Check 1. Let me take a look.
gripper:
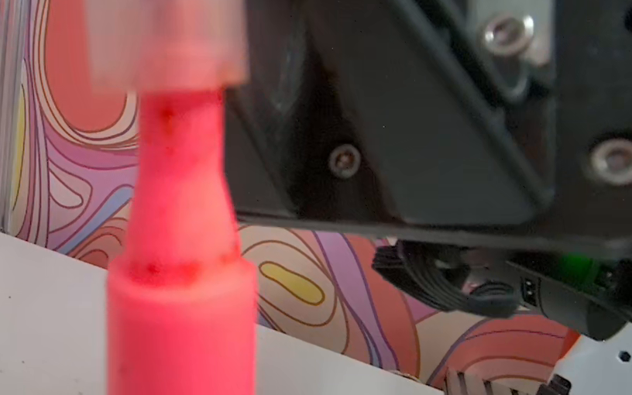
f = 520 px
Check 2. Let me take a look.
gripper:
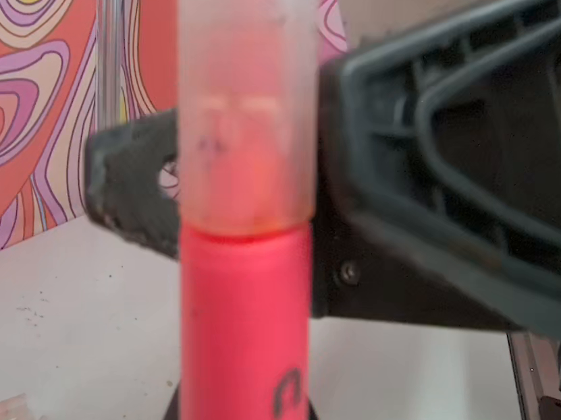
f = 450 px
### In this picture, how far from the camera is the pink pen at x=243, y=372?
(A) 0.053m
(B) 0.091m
A

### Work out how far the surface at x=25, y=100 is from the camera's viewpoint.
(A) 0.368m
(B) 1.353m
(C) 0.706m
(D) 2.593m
C

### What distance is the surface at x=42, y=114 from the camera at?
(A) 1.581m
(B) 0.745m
B

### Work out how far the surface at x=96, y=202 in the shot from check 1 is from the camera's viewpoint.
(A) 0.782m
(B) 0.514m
A

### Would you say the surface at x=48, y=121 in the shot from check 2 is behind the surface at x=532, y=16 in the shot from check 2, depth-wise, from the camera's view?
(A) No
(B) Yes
B

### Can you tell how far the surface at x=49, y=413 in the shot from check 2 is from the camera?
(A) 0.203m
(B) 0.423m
B

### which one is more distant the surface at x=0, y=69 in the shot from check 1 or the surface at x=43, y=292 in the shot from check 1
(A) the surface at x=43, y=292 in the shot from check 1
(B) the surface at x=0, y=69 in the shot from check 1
B

